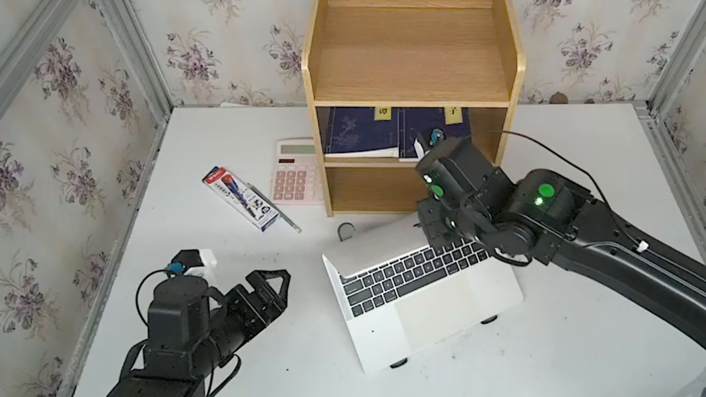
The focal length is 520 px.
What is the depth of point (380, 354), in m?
0.844
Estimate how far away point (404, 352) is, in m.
0.844
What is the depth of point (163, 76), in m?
1.194
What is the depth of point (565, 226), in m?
0.479
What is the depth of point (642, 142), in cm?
118.6
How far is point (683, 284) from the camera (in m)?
0.444
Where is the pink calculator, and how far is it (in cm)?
(296, 180), 106.7 cm
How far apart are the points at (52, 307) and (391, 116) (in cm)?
65.9
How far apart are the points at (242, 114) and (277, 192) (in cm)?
28.8
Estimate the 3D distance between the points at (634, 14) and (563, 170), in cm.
36.8
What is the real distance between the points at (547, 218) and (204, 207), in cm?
80.0
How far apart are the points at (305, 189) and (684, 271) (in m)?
0.753
